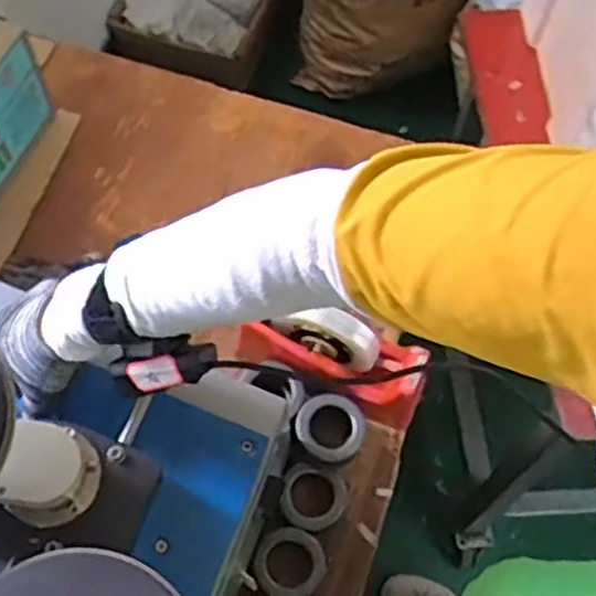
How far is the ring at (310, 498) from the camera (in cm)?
79.7
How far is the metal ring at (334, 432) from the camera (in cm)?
79.9
